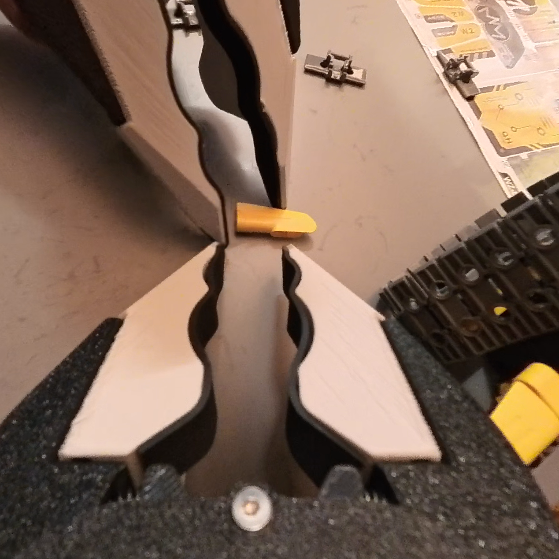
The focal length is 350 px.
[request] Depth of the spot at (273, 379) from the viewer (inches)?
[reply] roughly 6.0 inches
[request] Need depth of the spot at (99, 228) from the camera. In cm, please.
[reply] roughly 16.0 centimetres
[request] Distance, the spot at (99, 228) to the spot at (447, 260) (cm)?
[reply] roughly 14.7 centimetres
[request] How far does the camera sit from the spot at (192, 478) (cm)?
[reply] roughly 13.5 centimetres
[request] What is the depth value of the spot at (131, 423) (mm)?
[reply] roughly 66 millimetres
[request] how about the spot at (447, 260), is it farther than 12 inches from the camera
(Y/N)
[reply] N
